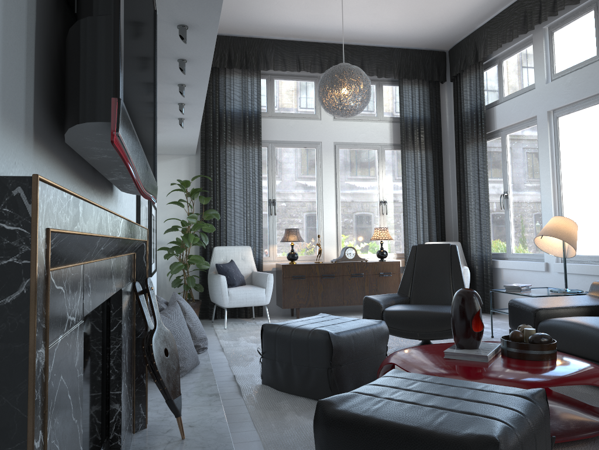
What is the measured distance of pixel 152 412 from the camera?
218cm

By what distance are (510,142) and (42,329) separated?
5.92 metres

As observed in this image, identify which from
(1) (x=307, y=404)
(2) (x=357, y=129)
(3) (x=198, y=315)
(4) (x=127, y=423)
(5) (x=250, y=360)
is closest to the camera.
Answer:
(4) (x=127, y=423)

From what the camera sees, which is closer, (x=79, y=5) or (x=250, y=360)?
(x=79, y=5)

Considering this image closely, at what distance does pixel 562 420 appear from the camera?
7.77 ft

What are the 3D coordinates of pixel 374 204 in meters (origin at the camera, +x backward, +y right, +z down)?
(-6.55, 0.94, 0.01)

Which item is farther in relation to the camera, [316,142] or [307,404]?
[316,142]

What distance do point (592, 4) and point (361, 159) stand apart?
293 cm

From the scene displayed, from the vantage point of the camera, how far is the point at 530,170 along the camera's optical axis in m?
5.43

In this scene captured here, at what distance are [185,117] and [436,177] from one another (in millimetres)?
3572

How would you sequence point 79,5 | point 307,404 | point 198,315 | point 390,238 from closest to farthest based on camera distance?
point 79,5, point 307,404, point 198,315, point 390,238

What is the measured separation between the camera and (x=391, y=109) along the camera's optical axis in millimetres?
6697

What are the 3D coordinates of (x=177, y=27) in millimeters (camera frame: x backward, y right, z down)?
(-2468, -581, -838)

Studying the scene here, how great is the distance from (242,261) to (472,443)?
184 inches

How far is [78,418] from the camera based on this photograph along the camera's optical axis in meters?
0.89

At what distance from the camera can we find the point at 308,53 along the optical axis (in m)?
6.30

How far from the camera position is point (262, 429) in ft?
7.79

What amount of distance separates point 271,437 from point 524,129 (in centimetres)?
449

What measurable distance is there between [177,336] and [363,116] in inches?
175

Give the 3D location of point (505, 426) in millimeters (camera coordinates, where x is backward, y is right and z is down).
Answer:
(-1348, 536, 578)

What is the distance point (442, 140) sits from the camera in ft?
22.3

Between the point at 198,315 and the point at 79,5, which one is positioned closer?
the point at 79,5

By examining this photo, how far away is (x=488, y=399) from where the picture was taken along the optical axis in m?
1.55
